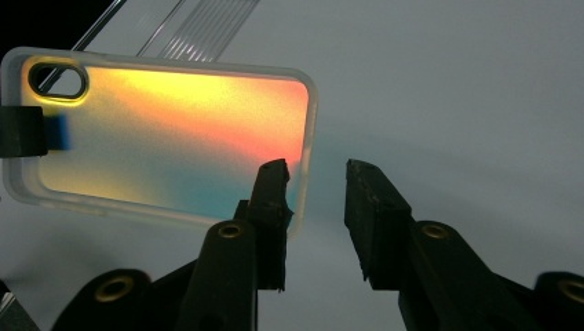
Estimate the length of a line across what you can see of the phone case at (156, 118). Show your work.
True span ≈ 8.1 cm
Opposite edges: (148, 219), (161, 59)
Span in the image = √((161 − 148)² + (219 − 59)²) = 161 px
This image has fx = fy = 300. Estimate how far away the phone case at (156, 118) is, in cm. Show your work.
Depth = focal length × true span / span in the image = 300 × 8.1 / 161 = 15.1 cm
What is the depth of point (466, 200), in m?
0.200
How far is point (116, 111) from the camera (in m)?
0.148
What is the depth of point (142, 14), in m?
0.434
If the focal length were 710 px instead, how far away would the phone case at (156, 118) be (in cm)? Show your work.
Depth = focal length × true span / span in the image = 710 × 8.1 / 161 = 35.7 cm
